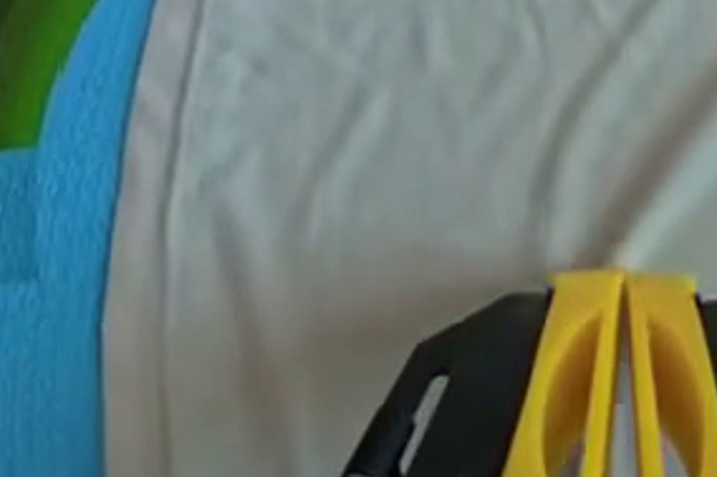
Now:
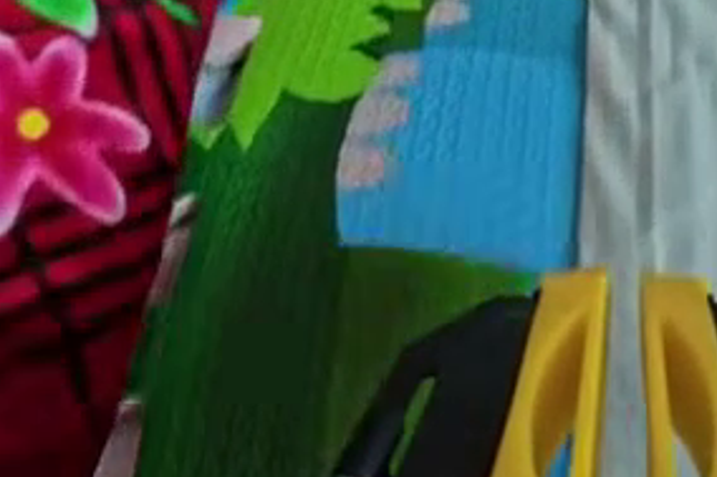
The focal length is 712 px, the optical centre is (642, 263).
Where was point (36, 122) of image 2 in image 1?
out of view
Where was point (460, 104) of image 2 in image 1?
out of view
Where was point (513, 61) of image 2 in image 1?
out of view
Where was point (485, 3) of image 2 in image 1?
out of view
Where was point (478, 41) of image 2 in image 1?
out of view
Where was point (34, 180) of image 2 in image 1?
out of view
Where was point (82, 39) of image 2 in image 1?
out of view
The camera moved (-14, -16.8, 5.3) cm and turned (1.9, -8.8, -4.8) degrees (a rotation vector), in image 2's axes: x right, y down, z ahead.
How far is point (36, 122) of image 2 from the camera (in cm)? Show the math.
In image 1: out of view, so can't triangulate
Depth by eye ≈ 19.2 cm
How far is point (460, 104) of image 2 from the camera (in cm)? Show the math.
In image 1: out of view, so can't triangulate
Depth by eye ≈ 28.7 cm
